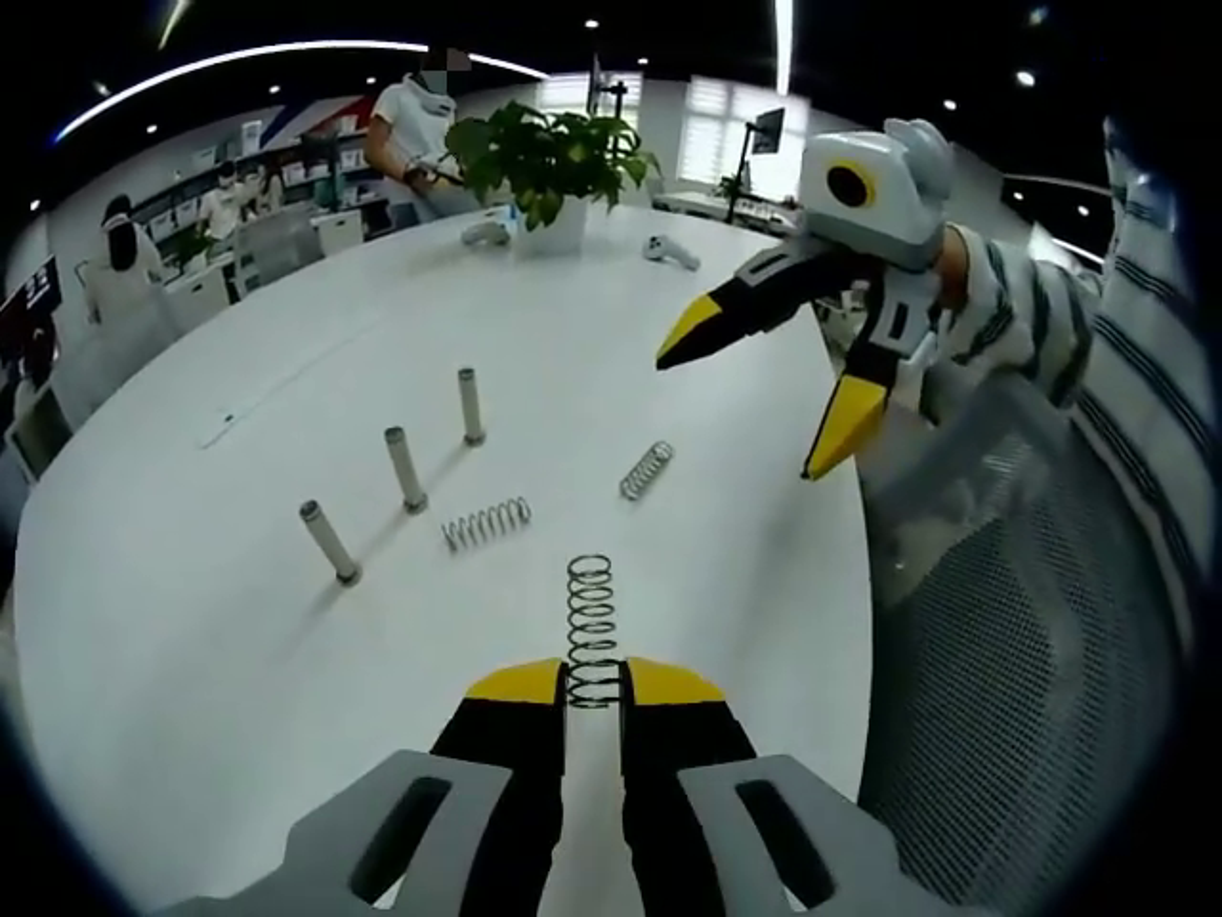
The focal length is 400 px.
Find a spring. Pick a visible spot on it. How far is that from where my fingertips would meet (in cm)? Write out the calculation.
Where the fingertips would meet: at (613, 665), depth ~ 11.6 cm
Spring: at (482, 526), depth ~ 23.0 cm
Ahead = object depth - fingertip depth = 23.0 - 11.6 = 11.4 cm
Right of the fingertips ~ -7.4 cm
Down from the fingertips ~ -2.9 cm
Total distance = sqrt(ahead**2 + right**2 + down**2) = sqrt(11.4**2 + (-7.4)**2 + (-2.9)**2) = 13.9 cm
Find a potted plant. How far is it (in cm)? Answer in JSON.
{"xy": [566, 161], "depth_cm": 55.0}
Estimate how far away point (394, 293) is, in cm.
53.3
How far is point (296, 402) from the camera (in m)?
0.313
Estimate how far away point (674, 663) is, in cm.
18.0
